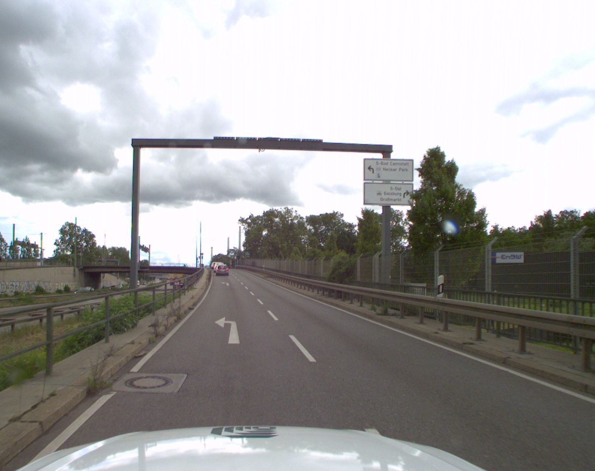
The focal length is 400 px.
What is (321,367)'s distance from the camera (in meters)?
6.51

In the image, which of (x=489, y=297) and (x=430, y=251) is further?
(x=430, y=251)

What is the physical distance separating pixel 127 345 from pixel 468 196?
441 inches

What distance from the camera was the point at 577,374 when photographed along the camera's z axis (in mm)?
6226

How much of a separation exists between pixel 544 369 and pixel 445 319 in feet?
17.6

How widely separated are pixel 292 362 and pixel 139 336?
3855 millimetres

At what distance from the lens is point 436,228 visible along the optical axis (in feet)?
43.4

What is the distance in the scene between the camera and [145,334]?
8.76 metres

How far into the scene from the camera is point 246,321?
1235cm

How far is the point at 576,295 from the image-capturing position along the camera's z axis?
8.07 meters

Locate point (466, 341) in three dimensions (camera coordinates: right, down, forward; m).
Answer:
(3.40, 2.19, 8.67)

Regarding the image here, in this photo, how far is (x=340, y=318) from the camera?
13.6 m

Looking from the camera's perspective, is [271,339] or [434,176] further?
[434,176]

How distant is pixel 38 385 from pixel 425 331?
862cm

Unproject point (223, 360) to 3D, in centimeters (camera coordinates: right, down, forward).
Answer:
(-135, 221, 686)

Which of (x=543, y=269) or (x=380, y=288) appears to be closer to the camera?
(x=543, y=269)

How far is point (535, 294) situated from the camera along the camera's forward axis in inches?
355

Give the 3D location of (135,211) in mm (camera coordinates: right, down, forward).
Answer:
(-7070, -1061, 16589)

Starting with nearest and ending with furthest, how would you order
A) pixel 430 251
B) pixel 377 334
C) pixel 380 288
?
pixel 377 334, pixel 430 251, pixel 380 288

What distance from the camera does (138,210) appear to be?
54.9ft

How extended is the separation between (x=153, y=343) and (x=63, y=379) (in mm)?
3318

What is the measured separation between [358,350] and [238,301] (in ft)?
40.8

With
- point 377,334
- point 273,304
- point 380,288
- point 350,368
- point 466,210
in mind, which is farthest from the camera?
point 273,304
